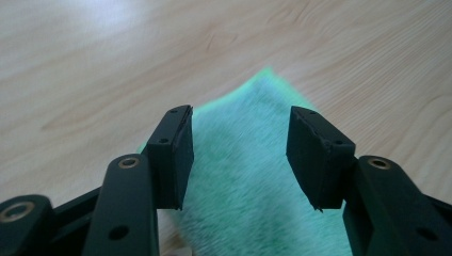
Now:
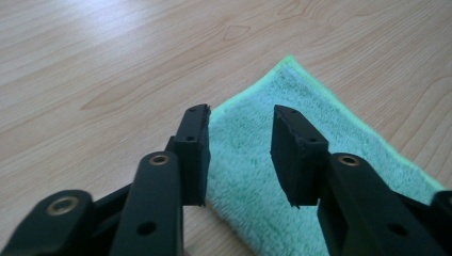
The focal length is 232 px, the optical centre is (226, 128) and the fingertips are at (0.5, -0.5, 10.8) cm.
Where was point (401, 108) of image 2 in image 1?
[395, 129]
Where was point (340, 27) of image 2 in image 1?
[334, 38]
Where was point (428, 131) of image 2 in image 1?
[422, 155]
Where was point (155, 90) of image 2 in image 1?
[126, 107]
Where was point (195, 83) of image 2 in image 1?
[172, 100]
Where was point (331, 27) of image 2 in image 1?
[324, 37]
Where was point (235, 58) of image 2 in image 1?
[218, 71]
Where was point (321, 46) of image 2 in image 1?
[312, 59]
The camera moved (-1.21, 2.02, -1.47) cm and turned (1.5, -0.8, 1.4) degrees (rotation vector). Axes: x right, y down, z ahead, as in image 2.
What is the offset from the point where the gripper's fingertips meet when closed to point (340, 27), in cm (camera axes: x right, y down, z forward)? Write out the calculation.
Match in image 1: (334, 38)
Lens distortion: small
With the camera's turn undone = (334, 38) rotated by (-1.5, 0.8, -1.4) degrees = (335, 42)
Shift in y = 42 − 27 = 15 px
Pixels from centre = 42 − 128 = -86 px
Depth = (focal length × move down − pixels from centre × move ahead) ÷ shift = (232 × 2.02 − (-86) × (-1.47)) ÷ 15 = (468.64 − 126.42) ÷ 15 = 342.22 ÷ 15 = 22.8 cm
Right of the camera ≈ 11.4 cm
Down from the camera ≈ -10.1 cm
From the fingertips = (right, down, depth) − fingertips = (11.4, -10.1, 22.8) − (0.5, -0.5, 10.8) = (10.9, -9.6, 12.0) cm
Would closing now pinch that exact spot? no
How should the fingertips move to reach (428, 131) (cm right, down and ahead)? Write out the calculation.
Match in image 1: (422, 155)
Lens distortion: small
With the camera's turn undone = (422, 155) rotated by (-1.5, 0.8, -1.4) degrees = (429, 157)
Shift in y = 157 − 131 = 26 px
Pixels from centre = 157 − 128 = 29 px
Depth = (focal length × move down − pixels from centre × move ahead) ÷ shift = (232 × 2.02 − 29 × (-1.47)) ÷ 26 = (468.64 − (-42.63)) ÷ 26 = 511.27 ÷ 26 = 19.7 cm
Right of the camera ≈ 17.3 cm
Down from the camera ≈ 0.3 cm
From the fingertips = (right, down, depth) − fingertips = (17.3, 0.3, 19.7) − (0.5, -0.5, 10.8) = (16.8, 0.8, 8.9) cm
Would closing now pinch that exact spot? no
